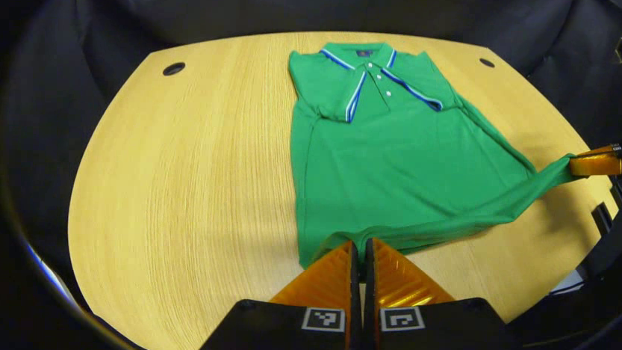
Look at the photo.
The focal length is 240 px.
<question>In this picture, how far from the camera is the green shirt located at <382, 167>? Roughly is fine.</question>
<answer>Around 0.27 metres.</answer>
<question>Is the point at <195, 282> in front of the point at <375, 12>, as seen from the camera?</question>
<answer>Yes.</answer>
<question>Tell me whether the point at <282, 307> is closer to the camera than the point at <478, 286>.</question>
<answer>Yes.</answer>
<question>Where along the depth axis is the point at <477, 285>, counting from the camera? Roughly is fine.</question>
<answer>Around 0.18 metres.</answer>
